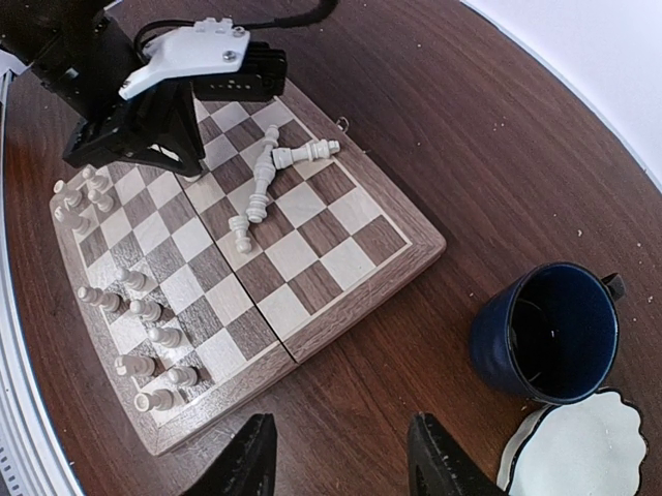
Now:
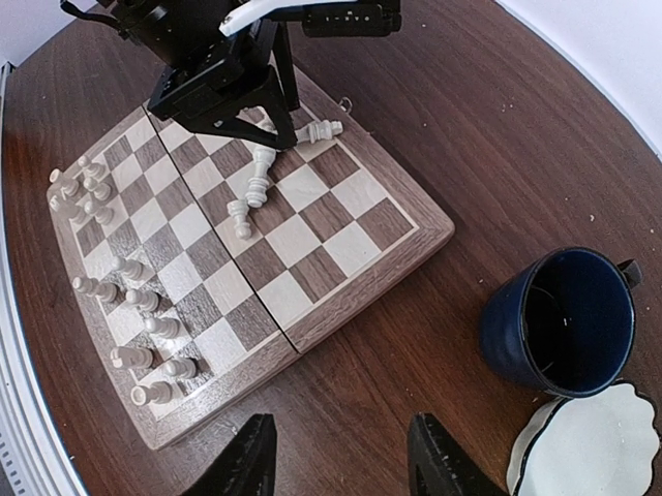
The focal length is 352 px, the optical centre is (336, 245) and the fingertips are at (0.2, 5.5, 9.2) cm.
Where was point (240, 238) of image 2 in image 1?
[241, 252]
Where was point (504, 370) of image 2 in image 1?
[493, 379]
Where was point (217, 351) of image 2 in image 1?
[218, 360]
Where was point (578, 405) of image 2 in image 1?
[565, 412]
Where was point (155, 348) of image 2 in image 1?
[157, 357]
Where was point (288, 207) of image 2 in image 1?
[286, 223]
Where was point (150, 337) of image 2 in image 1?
[152, 346]
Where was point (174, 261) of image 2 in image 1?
[176, 274]
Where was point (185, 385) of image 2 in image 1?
[186, 393]
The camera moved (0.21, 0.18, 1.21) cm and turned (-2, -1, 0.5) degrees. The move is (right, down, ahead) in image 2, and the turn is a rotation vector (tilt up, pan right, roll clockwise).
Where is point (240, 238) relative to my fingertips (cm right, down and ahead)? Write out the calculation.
Same point in image 1: (241, 252)
Lens distortion: small
With the camera's turn undone = (241, 252) rotated by (2, 1, -0.5) degrees = (248, 241)
Shift in x = 248 - 240 = 8 px, too small to triangulate
Depth ≈ 24.6 cm
Right of the camera ≈ -6.9 cm
Down from the camera ≈ -0.4 cm
From the fingertips = (right, down, depth) - fingertips = (-6.9, -0.4, 24.6) - (0.2, 5.5, 9.2) = (-7.1, -5.9, 15.4) cm
If I closed now, would that point be between the fingertips? no
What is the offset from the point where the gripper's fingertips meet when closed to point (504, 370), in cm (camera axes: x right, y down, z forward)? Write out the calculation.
Same point in image 1: (493, 379)
Lens distortion: too large to triangulate
Depth ≈ 20.2 cm
Right of the camera ≈ 10.9 cm
Down from the camera ≈ 8.2 cm
From the fingertips = (right, down, depth) - fingertips = (10.9, 8.2, 20.2) - (0.2, 5.5, 9.2) = (10.7, 2.7, 11.0) cm
If I closed now, would that point be between the fingertips? no
